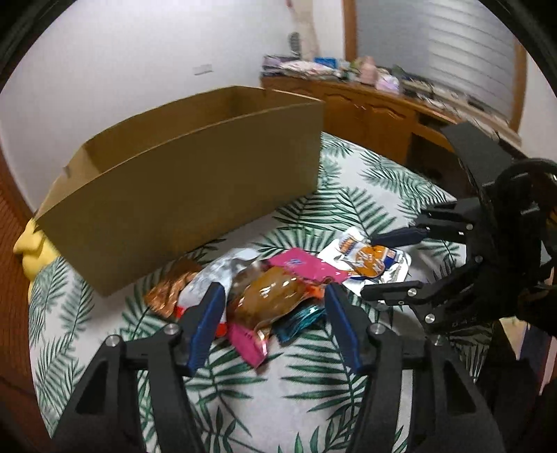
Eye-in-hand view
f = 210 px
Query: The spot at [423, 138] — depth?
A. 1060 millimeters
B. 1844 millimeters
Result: A. 1060 millimeters
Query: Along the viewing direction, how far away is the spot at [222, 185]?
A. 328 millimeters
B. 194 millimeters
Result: B. 194 millimeters
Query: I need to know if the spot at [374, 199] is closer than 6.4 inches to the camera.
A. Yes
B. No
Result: B. No
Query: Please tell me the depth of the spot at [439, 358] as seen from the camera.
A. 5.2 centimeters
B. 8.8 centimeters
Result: A. 5.2 centimeters
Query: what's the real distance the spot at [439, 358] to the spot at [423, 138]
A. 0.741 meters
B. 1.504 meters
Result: B. 1.504 meters
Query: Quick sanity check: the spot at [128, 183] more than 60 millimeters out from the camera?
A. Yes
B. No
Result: A. Yes
